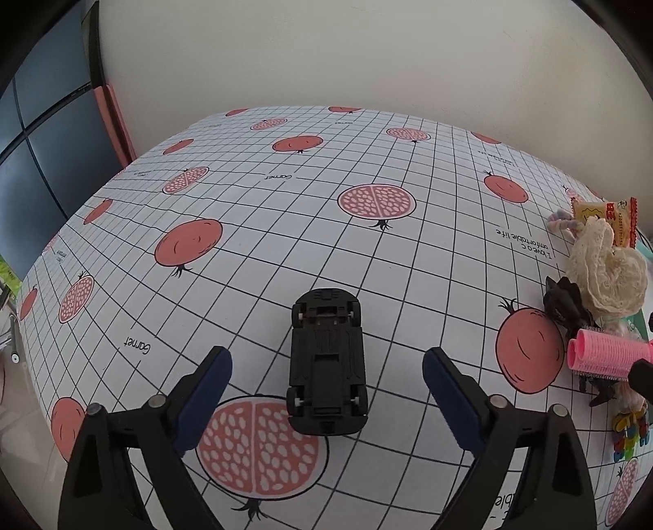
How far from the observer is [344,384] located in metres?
0.096

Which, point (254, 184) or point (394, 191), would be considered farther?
point (254, 184)

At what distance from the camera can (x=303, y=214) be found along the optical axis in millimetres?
190

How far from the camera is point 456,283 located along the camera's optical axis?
14.1 cm

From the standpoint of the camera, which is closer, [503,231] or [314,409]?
[314,409]

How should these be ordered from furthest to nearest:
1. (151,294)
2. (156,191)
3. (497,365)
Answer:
(156,191) > (151,294) > (497,365)

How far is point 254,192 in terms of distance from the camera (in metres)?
0.220

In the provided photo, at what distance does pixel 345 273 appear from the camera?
0.498 feet

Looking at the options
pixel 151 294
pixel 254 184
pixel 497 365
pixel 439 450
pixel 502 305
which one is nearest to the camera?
pixel 439 450

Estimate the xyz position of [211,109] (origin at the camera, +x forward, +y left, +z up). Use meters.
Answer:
(0.477, 0.287, 0.429)

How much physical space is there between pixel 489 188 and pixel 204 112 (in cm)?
65.0

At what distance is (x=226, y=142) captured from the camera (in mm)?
330

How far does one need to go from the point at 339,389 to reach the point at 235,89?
63.1 cm

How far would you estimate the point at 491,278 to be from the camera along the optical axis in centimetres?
14.0

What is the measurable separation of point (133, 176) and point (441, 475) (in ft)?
1.764

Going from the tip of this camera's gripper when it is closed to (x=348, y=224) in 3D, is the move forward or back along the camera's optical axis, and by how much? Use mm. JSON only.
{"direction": "forward", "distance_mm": 49}

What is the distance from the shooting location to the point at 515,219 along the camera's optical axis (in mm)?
177

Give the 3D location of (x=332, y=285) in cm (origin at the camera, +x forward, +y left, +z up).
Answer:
(14.6, -0.4, -0.3)

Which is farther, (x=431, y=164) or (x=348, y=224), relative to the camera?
(x=431, y=164)

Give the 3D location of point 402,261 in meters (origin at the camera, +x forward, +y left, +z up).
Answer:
(0.155, -0.049, 0.012)

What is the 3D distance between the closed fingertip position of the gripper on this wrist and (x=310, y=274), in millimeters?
44

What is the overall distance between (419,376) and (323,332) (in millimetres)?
52

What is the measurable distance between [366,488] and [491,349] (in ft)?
0.312

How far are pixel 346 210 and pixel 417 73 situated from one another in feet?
1.319

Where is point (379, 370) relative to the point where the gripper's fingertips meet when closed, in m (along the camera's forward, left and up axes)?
(-0.017, -0.026, -0.009)

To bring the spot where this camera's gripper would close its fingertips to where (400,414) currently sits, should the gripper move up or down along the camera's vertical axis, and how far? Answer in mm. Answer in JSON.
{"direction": "down", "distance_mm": 26}

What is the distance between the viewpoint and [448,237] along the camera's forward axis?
0.165 meters
